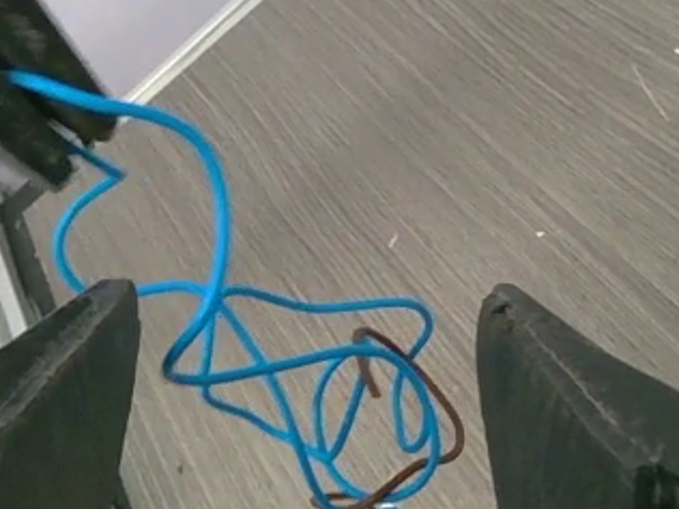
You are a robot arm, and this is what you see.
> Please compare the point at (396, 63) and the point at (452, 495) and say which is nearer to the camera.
For the point at (396, 63) versus the point at (452, 495), closer to the camera is the point at (452, 495).
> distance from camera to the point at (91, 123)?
The camera's distance to the point at (91, 123) comes out to 0.134 m.
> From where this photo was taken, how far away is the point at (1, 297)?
Seen from the camera, the point at (1, 297) lies at a depth of 0.551 m.
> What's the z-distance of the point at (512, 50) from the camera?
From the viewpoint of this photo, the point at (512, 50) is 0.448 m away.
